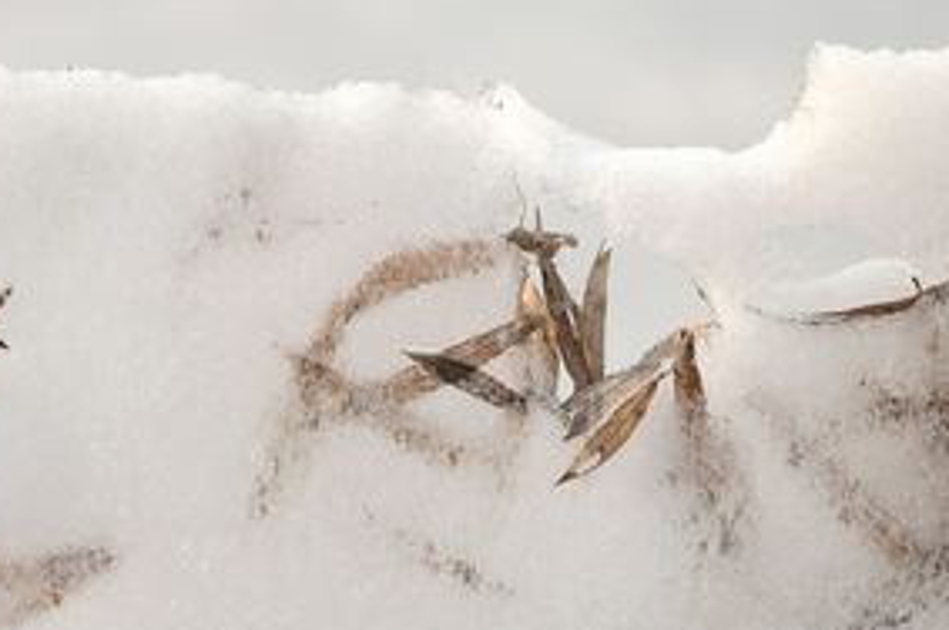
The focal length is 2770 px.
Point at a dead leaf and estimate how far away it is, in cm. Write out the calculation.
Position in the image: (611, 433)
Opposite edges: (558, 484), (658, 380)
Size in the image = √((658 − 558)² + (484 − 380)²) = 144 px
True size ≈ 3.5 cm
Distance = focal length × true size / size in the image = 2770 × 3.5 / 144 = 67.3 cm
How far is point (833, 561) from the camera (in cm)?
67.6
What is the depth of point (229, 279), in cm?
67.0
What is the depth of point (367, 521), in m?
0.667
